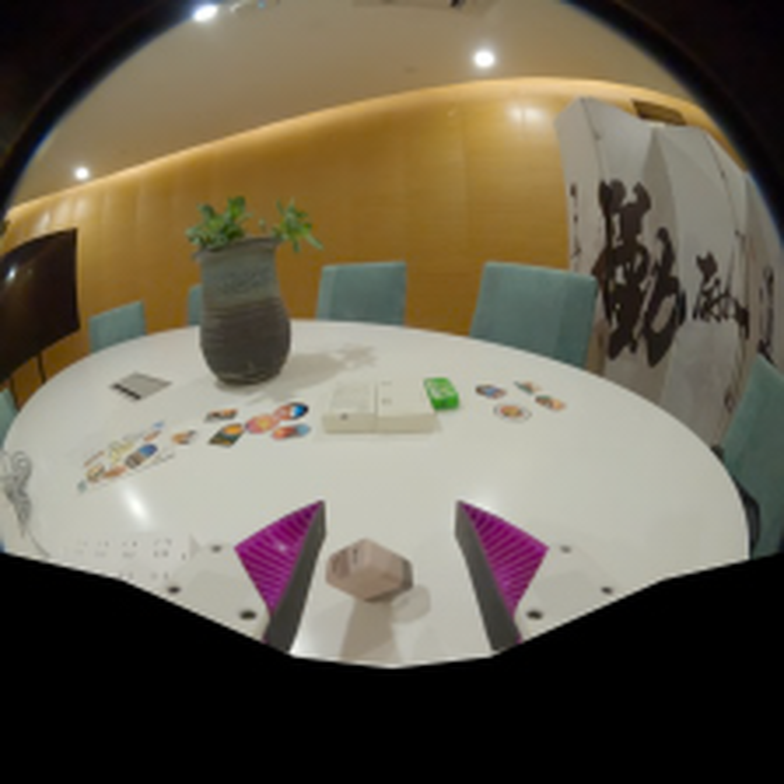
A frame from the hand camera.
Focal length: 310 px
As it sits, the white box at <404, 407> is 1.1 in tall.
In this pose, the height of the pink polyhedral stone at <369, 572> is 2.4 in.
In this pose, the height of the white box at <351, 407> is 1.2 in.
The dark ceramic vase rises 10.4 in from the work surface.
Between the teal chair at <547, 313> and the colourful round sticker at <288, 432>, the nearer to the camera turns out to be the colourful round sticker.
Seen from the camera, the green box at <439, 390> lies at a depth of 18.6 in.
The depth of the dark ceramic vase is 19.5 in.
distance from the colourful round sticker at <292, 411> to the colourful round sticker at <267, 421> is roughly 1.8 in
